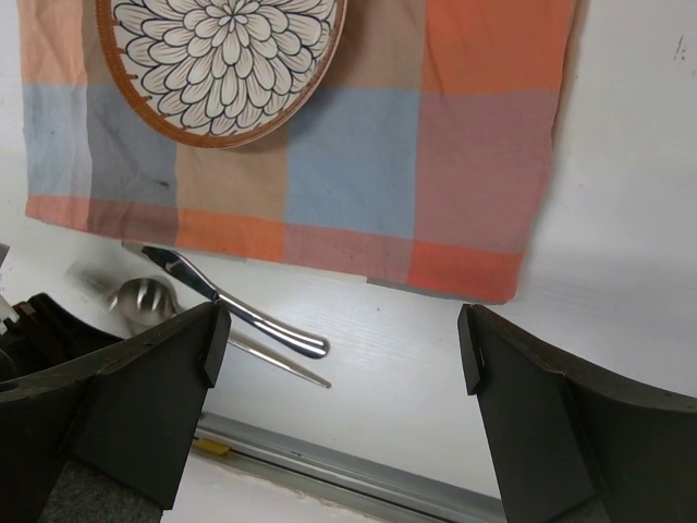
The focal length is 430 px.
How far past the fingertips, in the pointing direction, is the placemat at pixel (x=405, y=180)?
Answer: 16.0cm
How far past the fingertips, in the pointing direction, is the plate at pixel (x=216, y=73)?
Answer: 24.7cm
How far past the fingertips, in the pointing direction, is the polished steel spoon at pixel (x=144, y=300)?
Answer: 13.8cm
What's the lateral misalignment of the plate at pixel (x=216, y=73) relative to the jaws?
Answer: left by 10.9cm
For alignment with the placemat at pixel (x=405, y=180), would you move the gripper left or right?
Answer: right
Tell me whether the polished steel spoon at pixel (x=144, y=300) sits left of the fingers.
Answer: yes
